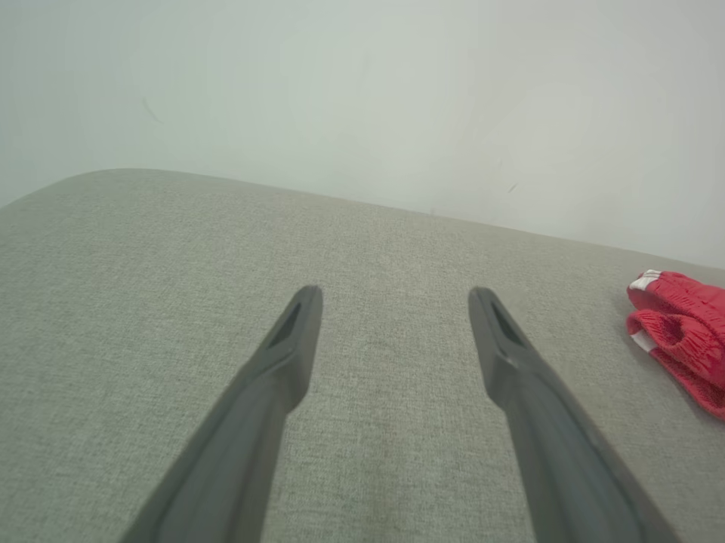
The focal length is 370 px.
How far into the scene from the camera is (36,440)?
0.17m

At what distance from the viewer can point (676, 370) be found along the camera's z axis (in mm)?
237

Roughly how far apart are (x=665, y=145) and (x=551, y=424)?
0.69 meters

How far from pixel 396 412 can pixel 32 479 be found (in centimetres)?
16.5

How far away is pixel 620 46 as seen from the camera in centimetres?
47.4

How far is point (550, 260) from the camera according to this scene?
0.37m

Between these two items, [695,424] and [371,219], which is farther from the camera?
[371,219]

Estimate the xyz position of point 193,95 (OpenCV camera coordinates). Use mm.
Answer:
(-250, -264, 550)

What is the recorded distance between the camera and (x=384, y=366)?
22.2 cm

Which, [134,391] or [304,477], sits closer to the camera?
[304,477]

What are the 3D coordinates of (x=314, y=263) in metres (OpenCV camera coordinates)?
(-0.037, -0.007, 0.300)

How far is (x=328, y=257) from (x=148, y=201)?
19.5cm

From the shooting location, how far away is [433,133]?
0.56 metres

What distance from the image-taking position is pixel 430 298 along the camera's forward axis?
27.9 cm

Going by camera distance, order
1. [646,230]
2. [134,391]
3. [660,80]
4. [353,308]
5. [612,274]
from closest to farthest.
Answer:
[134,391] < [353,308] < [612,274] < [660,80] < [646,230]

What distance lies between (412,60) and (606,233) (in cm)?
45.0

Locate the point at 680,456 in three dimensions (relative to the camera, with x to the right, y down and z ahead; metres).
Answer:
(0.180, 0.106, 0.197)

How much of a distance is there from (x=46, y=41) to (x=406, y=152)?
54.8cm

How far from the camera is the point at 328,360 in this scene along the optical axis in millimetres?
222

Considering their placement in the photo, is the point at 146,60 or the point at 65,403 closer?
the point at 65,403

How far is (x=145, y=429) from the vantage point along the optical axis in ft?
0.60

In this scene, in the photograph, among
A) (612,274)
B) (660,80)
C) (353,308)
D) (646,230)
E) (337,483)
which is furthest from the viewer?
(646,230)

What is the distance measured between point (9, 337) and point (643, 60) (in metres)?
0.74
